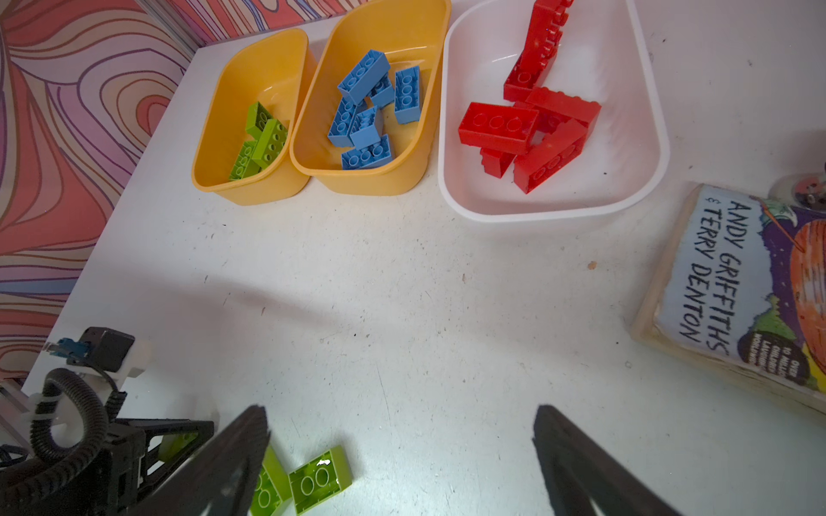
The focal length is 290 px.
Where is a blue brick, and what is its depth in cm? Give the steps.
Location: (371, 69)
Edge pixels: (345, 98), (384, 54)
Span in the image = sqrt((384 - 345)^2 + (98 - 54)^2) = 59 px
Real span: about 6.8 cm
Depth = focal length * real span / span in the image = 290 * 6.8 / 59 = 33.4 cm
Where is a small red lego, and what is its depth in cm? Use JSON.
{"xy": [552, 155], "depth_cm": 26.0}
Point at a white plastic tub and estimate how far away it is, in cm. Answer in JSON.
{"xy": [600, 70], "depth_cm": 29.6}
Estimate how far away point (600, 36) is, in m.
0.29
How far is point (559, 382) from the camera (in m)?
0.23
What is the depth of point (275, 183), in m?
0.36
